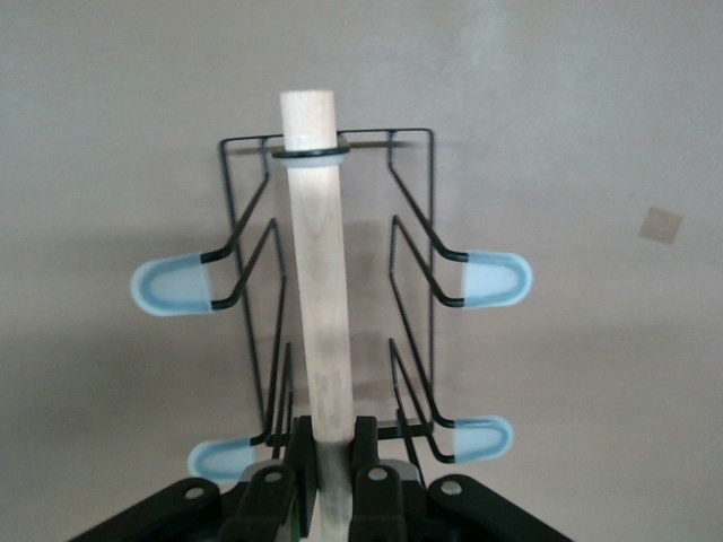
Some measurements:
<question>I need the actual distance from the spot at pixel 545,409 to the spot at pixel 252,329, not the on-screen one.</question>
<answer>252 millimetres</answer>
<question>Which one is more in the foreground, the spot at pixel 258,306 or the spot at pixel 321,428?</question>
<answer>The spot at pixel 321,428</answer>
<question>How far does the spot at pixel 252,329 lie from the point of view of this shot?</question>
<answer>337 millimetres</answer>
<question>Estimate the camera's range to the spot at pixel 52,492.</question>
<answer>361 millimetres</answer>
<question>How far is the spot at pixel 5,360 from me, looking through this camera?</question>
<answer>332 millimetres</answer>
